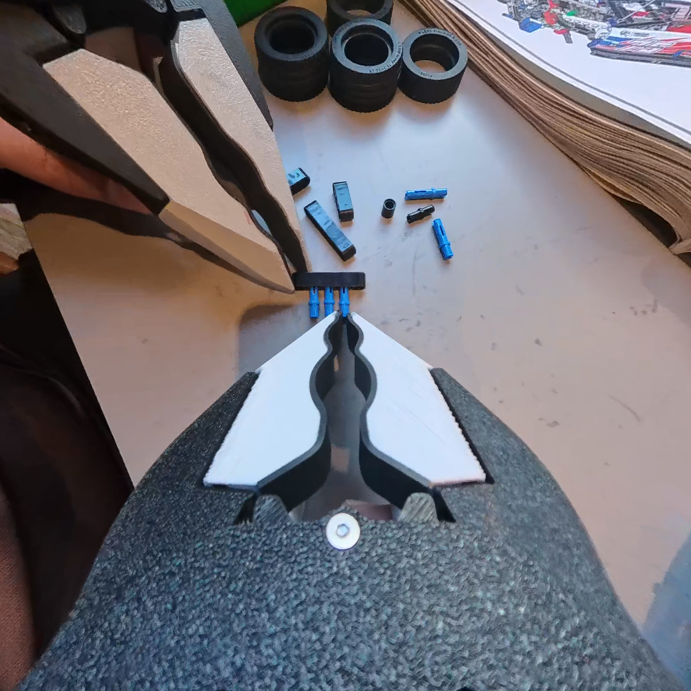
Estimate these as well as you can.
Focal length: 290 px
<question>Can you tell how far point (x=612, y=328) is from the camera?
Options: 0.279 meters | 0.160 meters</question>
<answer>0.160 meters</answer>
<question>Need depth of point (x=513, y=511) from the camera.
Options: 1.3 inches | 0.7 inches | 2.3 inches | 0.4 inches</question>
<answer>2.3 inches</answer>
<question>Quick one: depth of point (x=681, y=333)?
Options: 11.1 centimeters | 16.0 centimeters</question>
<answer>16.0 centimeters</answer>
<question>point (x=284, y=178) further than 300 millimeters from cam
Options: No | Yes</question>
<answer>No</answer>
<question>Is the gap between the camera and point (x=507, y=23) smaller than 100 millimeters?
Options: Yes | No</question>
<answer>No</answer>
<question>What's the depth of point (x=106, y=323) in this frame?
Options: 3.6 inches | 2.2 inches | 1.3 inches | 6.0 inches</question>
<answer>6.0 inches</answer>
